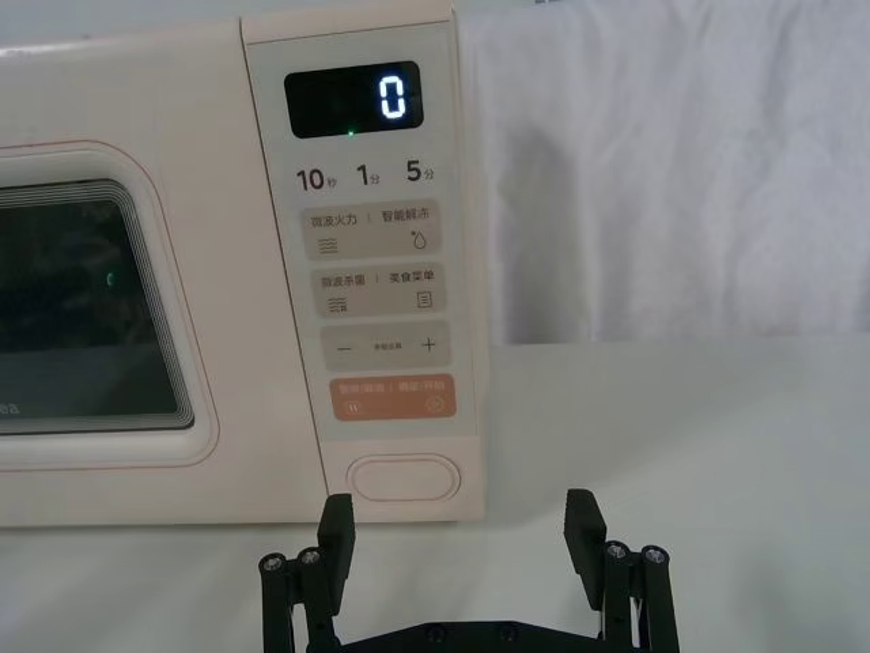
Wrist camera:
How far are the black digital display at (x=351, y=98) and the small beige key at (x=377, y=234) from each other in m?
0.053 meters

How long is the small beige key at (x=377, y=234) in reality in m?
0.057 meters

How wide is the small beige key at (x=377, y=234), so I know how far to open the claw in m?
0.023 meters

Does a 0.01 meters opening suffice to grasp the black digital display at (x=351, y=98) across its width? (yes/no)
No

what length is the black digital display at (x=351, y=98)
In m, please.
0.051 meters

